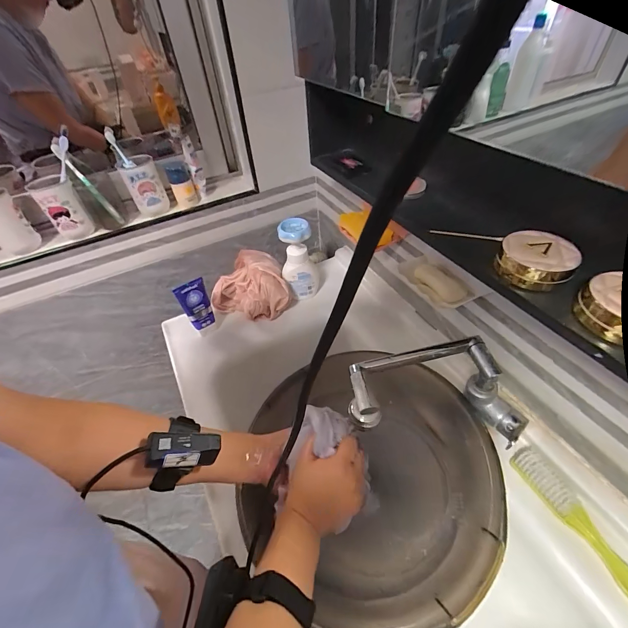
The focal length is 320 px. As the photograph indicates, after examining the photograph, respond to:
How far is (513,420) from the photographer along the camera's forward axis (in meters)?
0.45

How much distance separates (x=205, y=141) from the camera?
0.85m

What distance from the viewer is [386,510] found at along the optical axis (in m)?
0.50

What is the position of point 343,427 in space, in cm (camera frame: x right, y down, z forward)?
(4.0, 15.4, 42.7)

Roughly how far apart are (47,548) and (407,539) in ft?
1.46

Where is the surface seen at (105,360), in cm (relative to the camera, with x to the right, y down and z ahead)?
(-58.8, 13.2, 89.4)

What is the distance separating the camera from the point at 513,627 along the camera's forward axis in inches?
16.96

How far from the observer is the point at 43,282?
0.72 metres

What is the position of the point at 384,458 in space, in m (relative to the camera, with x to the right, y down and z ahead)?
(0.123, 0.252, 0.552)

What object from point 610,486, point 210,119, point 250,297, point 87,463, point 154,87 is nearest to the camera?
point 87,463

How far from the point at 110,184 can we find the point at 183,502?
1155 mm

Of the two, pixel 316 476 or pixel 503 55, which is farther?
pixel 503 55

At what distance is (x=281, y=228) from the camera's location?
65.8 cm

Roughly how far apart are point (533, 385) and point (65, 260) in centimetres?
95.2

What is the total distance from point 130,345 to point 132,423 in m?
0.70

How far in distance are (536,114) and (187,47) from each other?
142.5 centimetres

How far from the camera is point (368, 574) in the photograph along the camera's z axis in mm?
455

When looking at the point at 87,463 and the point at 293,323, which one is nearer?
the point at 87,463

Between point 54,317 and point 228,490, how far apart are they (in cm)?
63.4

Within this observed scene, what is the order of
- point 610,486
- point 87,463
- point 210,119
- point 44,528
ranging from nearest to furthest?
point 44,528 → point 87,463 → point 610,486 → point 210,119

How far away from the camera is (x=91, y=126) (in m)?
1.28

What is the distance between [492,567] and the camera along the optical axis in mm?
339

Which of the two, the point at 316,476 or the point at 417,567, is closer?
the point at 316,476
